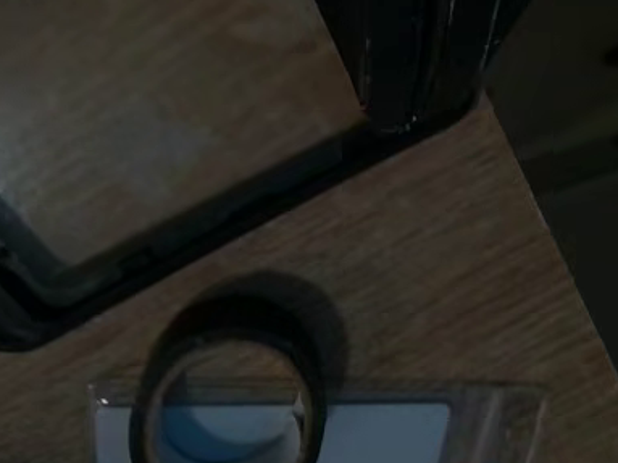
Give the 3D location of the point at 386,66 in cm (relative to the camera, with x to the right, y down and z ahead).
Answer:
(0.9, -2.0, 7.6)

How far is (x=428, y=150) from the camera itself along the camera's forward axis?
13.3cm

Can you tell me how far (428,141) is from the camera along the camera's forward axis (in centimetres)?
13.1

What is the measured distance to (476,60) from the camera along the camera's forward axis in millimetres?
78

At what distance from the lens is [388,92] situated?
8.0cm

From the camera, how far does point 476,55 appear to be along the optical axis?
0.251ft

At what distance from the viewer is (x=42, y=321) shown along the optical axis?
0.461ft

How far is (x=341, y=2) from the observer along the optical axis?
0.071 metres

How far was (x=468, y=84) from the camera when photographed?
83 millimetres

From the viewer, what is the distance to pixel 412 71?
0.077m
